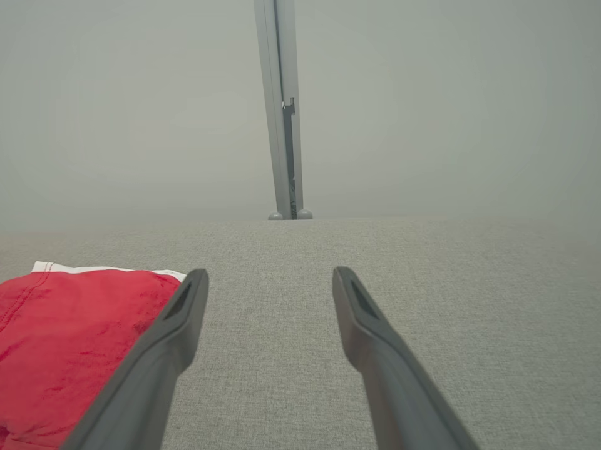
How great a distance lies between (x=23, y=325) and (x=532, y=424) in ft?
1.244

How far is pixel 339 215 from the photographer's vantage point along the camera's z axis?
2.633ft

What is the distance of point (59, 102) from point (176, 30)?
1.094ft

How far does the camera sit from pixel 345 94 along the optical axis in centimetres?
66.9

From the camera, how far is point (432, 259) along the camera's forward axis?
368mm

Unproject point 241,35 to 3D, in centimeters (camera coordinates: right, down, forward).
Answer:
(-11.6, -36.9, 61.7)

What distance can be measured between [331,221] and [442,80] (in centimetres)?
39.7

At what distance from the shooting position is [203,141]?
0.713 meters

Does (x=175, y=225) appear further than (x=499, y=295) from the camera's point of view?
Yes

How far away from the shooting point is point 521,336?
266 millimetres

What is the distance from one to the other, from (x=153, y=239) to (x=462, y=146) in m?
0.648

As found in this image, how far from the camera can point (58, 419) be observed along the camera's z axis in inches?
6.65

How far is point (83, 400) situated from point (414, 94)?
714 millimetres

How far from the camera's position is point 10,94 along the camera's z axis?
662mm

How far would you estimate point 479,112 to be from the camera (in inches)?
26.50

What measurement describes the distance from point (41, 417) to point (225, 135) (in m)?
0.630

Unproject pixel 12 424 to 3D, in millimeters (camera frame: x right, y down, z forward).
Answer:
(-180, 125, 161)

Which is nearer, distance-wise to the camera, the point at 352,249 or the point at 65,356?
the point at 65,356

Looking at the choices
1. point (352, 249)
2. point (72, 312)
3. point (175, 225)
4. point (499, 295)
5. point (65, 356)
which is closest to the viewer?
point (65, 356)

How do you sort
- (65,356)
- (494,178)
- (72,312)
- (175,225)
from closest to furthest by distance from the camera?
(65,356) < (72,312) < (175,225) < (494,178)

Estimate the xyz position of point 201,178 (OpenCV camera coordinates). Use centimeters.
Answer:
(-24.5, -11.6, 75.5)

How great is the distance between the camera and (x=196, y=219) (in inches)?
31.88

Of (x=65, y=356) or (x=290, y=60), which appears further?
(x=290, y=60)
